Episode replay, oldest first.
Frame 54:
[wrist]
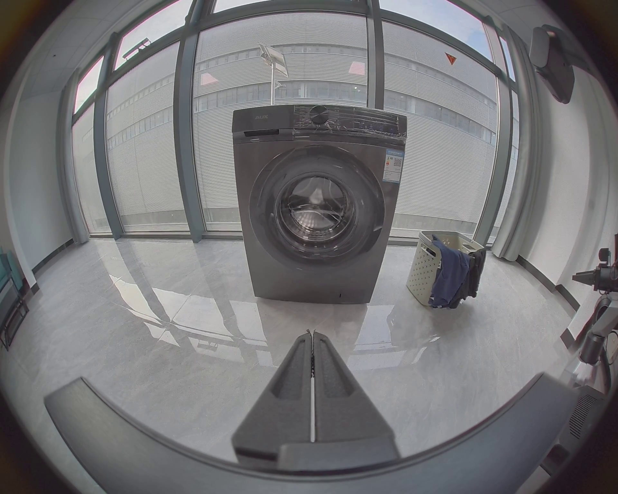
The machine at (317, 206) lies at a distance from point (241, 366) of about 66.3 cm.
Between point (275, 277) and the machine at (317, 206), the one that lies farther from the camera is point (275, 277).
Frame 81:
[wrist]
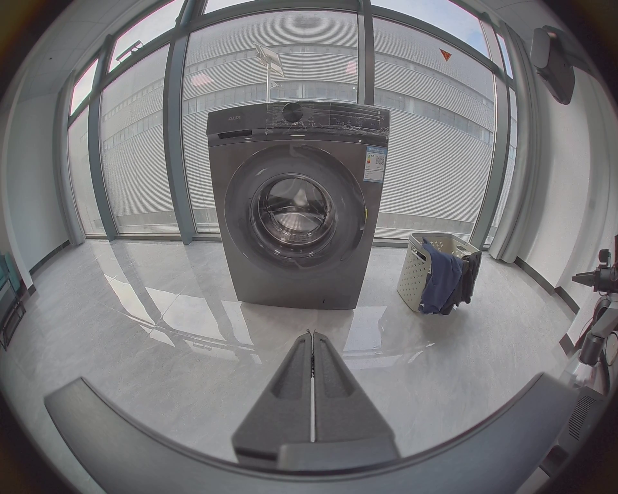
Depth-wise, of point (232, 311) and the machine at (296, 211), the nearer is the machine at (296, 211).
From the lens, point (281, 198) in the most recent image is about 56.4 cm away.
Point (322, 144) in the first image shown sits 47.7 cm from the camera.
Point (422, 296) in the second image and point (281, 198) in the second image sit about 70.3 cm from each other.
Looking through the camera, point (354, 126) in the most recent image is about 41.0 cm away.
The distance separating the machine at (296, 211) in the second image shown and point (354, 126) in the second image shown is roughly 33.4 cm.
